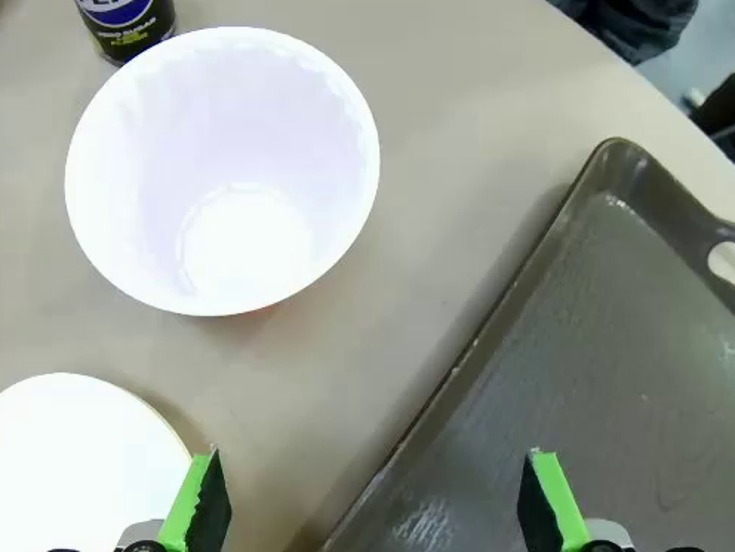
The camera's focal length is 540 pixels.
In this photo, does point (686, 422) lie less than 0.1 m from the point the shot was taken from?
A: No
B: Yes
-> A: No
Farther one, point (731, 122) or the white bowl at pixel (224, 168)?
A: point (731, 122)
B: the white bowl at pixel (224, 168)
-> A: point (731, 122)
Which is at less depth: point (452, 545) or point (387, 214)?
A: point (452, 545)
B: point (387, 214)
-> A: point (452, 545)
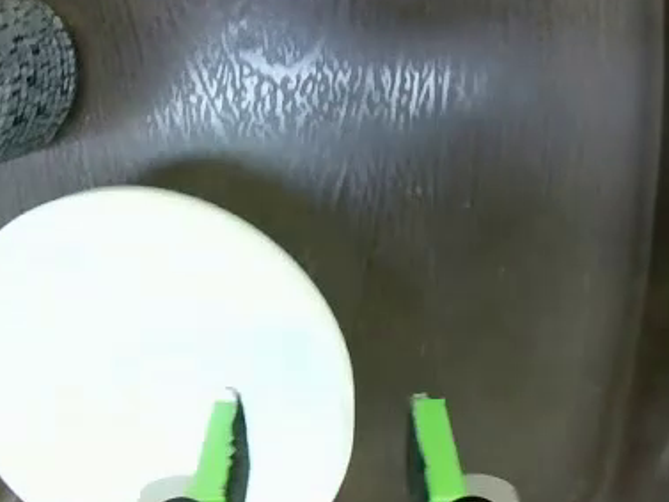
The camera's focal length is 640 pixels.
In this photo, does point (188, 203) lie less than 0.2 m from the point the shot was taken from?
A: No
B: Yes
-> B: Yes
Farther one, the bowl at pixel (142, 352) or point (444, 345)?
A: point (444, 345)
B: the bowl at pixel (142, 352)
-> A: point (444, 345)
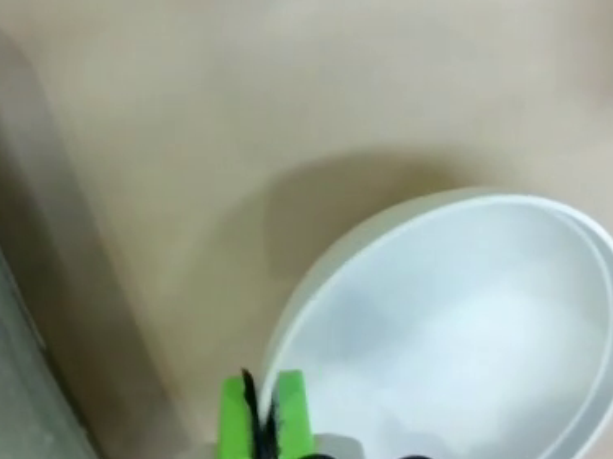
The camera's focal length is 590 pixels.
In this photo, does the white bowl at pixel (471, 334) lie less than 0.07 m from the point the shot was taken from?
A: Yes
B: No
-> B: No
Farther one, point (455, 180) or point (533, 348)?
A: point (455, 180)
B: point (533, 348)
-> A: point (455, 180)
